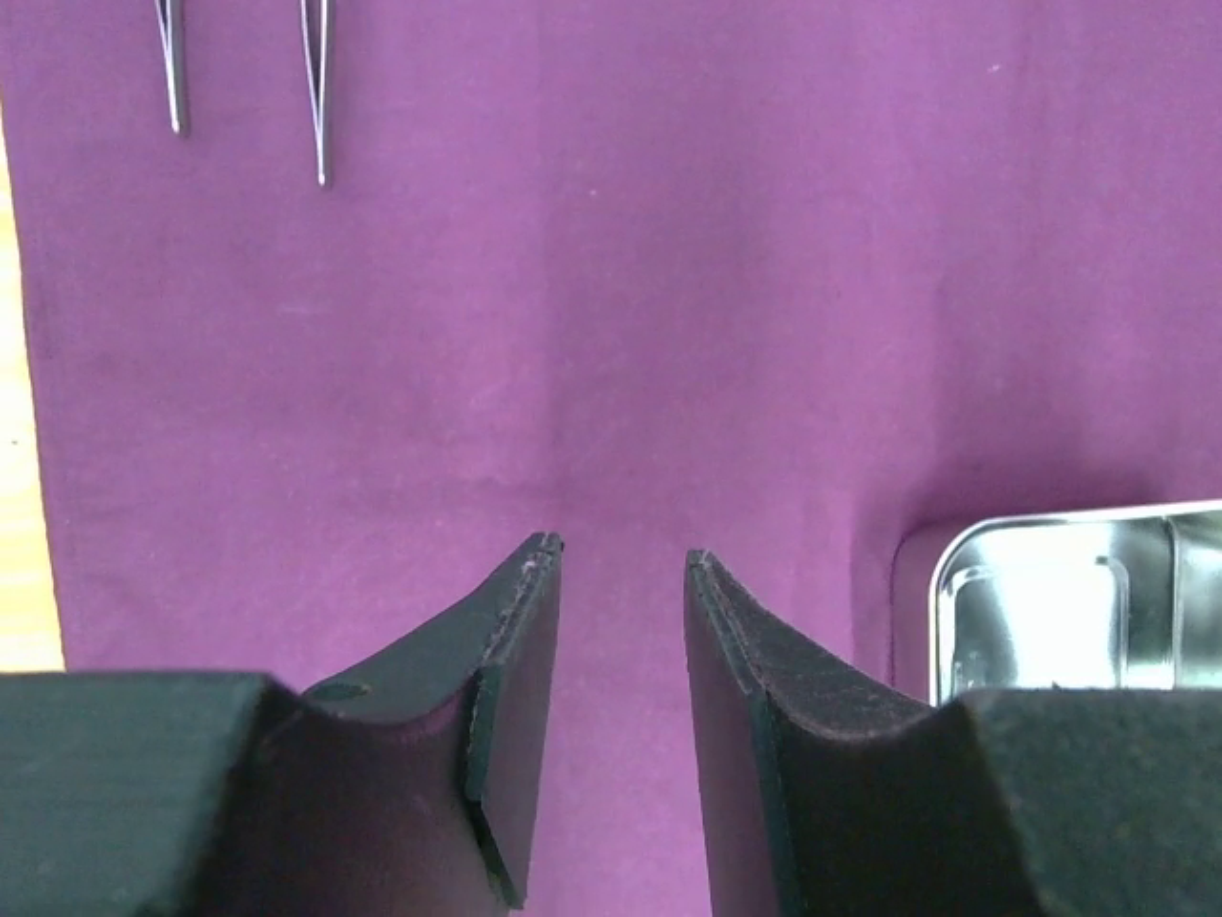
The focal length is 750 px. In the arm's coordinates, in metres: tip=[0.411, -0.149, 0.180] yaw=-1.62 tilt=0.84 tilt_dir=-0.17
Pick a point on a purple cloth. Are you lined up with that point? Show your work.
Purple cloth: at (778, 285)
Going straight down, the gripper lands at: (569, 493)
Gap right in the picture ≈ 0.085 m
Gap up in the picture ≈ 0.087 m
Picture right, in the arm's axes = (cos(yaw), sin(yaw)) = (cos(-1.62), sin(-1.62)) = (-0.049, -0.999)
Picture up, in the arm's axes = (-sin(yaw), cos(yaw)) = (0.999, -0.049)
Move = gap right × picture right + gap up × picture up = 0.085 × (-0.049, -0.999) + 0.087 × (0.999, -0.049) = (0.083, -0.089) m
Target = tip + move = (0.411, -0.149) + (0.083, -0.089) = (0.494, -0.238) m
Distance to move = √(0.083² + (-0.089)²) = 0.122 m
Lined up (within 0.02 m)? 0.122 ≥ 0.02, so no
